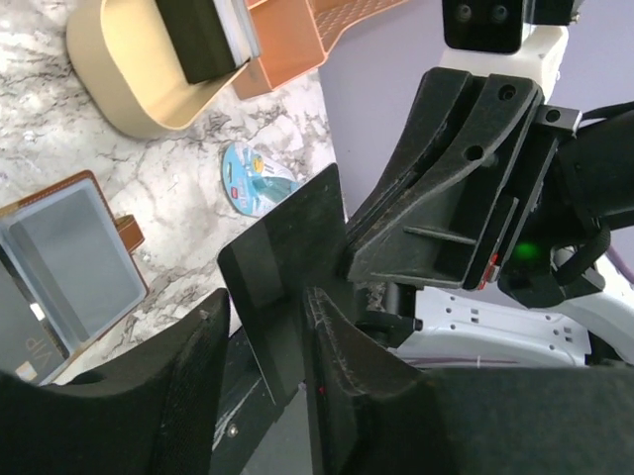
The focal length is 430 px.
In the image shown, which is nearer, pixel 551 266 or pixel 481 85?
pixel 481 85

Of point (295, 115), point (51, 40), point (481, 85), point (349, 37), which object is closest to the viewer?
point (481, 85)

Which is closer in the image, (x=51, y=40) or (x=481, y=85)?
(x=481, y=85)

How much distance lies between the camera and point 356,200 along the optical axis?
31.51 inches

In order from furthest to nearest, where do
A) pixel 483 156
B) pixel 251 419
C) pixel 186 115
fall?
pixel 251 419 > pixel 186 115 > pixel 483 156

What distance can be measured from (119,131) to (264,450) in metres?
0.354

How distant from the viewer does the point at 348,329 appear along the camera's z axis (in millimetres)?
104

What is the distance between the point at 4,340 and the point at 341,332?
0.210 m

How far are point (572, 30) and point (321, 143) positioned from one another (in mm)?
369

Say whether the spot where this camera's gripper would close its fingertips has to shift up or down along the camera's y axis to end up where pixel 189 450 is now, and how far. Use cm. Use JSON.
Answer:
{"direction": "down", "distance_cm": 2.7}

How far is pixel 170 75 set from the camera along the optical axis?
36.9 centimetres

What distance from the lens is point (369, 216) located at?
0.595 feet

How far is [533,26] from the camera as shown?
8.69 inches

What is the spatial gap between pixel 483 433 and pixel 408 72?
724 mm

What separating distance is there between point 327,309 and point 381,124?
65.7 centimetres

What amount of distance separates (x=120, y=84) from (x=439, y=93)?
7.84 inches

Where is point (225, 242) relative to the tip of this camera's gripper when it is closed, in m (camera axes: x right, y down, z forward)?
(-0.075, -0.015, 0.282)

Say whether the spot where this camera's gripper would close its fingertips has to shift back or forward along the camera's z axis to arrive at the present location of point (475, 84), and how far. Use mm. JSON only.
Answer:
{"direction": "forward", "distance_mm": 67}

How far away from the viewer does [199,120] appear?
0.408 m

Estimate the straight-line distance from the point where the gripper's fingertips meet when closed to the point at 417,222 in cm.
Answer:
8.0

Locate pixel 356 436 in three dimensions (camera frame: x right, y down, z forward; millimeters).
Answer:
(5, 28, 60)

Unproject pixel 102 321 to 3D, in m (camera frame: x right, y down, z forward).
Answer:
(-0.142, 0.055, 0.273)

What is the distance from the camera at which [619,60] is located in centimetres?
59.3

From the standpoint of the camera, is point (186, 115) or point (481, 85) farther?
point (186, 115)

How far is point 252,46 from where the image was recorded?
393 mm

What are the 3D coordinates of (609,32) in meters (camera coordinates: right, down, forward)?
(0.380, -0.268, 0.586)

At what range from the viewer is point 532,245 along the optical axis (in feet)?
0.996
